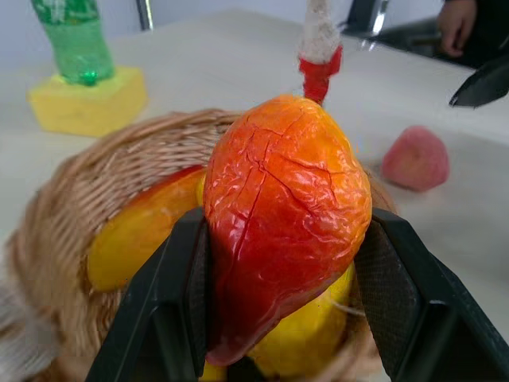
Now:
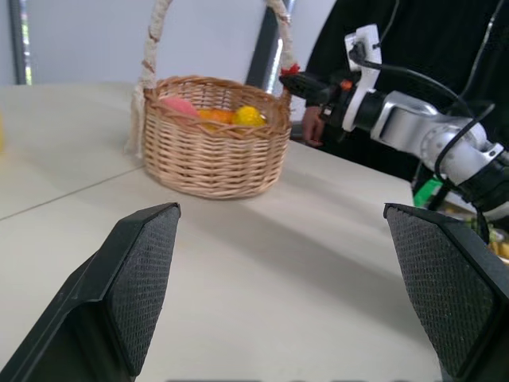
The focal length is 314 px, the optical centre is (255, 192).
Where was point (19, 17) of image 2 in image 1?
out of view
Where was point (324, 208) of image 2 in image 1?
[469, 144]
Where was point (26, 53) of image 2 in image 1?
out of view
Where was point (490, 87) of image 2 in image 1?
out of view
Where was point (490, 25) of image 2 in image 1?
out of view
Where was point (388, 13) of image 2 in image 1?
out of view
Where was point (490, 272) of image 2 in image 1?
on the gripper
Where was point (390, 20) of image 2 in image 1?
out of view
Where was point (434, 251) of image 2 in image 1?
on the gripper
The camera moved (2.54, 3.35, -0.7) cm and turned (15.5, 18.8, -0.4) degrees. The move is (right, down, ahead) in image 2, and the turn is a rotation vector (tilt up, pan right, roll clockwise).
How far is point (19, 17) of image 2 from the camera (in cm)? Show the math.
Match in image 1: out of view, so can't triangulate
Depth ≈ 78.1 cm
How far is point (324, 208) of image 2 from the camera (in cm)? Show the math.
Match in image 1: (469, 144)
Lens distortion: small
Corrected for the turn = (469, 144) rotated by (-15.5, -18.8, 0.4) degrees = (341, 232)
Parallax in y = 232 - 208 = 24 px
Pixels from centre = 232 - 192 = 40 px
Depth = (focal length · move down - pixels from centre · move ahead) / parallax = (314 · 3.35 - 40 · (-0.7)) / 24 = (1051.9 - (-28)) / 24 = 1079.9 / 24 = 45.0 cm
